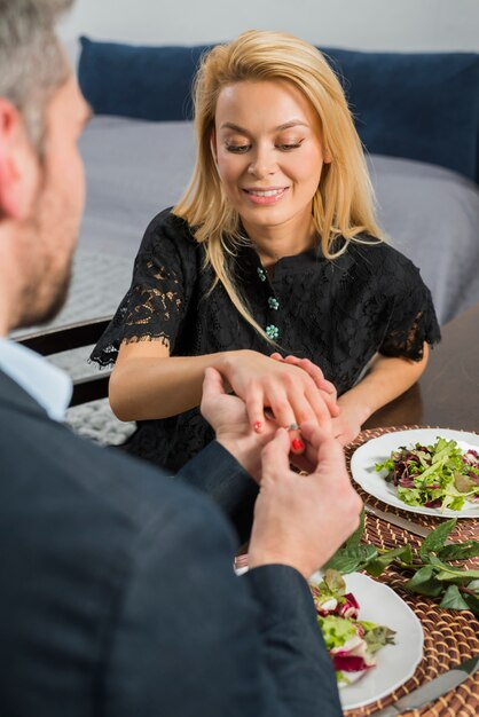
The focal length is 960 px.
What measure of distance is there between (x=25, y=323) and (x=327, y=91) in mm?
1106

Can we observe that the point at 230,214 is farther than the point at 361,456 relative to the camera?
Yes

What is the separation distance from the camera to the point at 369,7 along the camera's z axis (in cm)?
388

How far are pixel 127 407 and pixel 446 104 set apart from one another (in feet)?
7.64

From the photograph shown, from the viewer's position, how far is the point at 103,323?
1871 millimetres

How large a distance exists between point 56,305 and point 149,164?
323 cm

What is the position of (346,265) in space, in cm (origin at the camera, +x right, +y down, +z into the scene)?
(21, -18, 183)

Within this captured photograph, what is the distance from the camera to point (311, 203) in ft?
6.01

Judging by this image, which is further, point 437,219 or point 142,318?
point 437,219

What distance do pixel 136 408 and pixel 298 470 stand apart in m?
0.40

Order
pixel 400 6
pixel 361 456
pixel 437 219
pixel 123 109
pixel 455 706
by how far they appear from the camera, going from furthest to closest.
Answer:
pixel 123 109 > pixel 400 6 > pixel 437 219 > pixel 361 456 > pixel 455 706

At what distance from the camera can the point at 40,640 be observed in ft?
1.77

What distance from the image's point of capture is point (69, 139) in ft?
2.28

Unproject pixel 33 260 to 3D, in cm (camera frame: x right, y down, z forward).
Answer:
(-15, -7, 69)

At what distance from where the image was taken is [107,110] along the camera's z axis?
180 inches

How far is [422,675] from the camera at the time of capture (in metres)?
0.89

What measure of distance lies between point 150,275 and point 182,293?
7 cm

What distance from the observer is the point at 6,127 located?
2.04ft

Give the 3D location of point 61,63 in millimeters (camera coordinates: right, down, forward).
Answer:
(-123, -203, 659)

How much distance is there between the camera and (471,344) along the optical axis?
6.00ft

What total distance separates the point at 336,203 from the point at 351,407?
0.46 metres

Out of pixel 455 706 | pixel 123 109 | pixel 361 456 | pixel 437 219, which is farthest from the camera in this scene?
pixel 123 109

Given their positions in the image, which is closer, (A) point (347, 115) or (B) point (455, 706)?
(B) point (455, 706)
